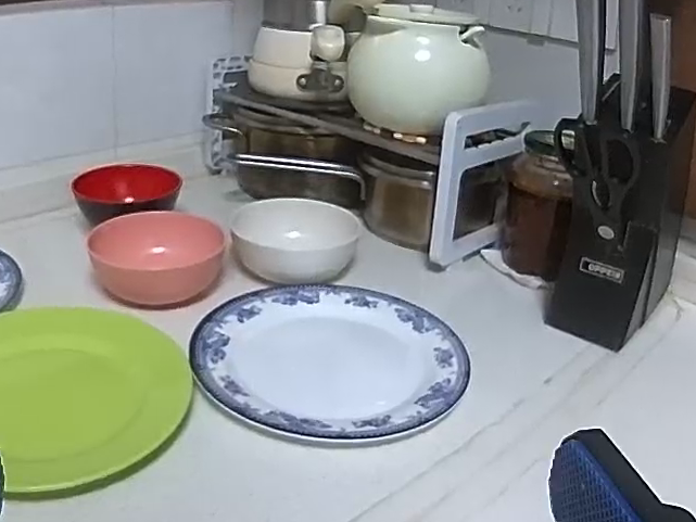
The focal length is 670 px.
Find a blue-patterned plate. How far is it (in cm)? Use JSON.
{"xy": [305, 360], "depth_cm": 56.2}
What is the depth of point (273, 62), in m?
0.807
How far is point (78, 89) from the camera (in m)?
0.792
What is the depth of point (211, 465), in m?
0.446
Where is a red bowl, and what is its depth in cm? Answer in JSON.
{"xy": [100, 194], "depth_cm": 75.1}
